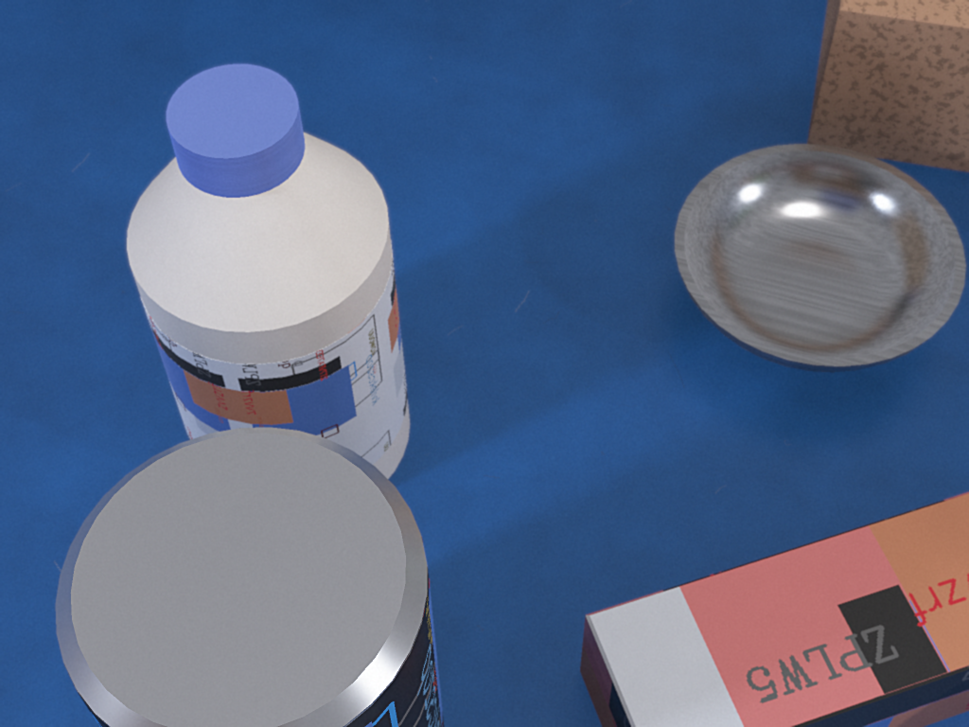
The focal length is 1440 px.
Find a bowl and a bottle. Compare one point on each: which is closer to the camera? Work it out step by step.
Bowl: pixel (819, 257), depth ~ 46.4 cm
Bottle: pixel (270, 272), depth ~ 33.6 cm
Comparison: 33.6 < 46.4
Closer: bottle
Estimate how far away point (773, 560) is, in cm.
36.5
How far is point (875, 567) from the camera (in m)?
0.364
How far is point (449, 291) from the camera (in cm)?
46.3
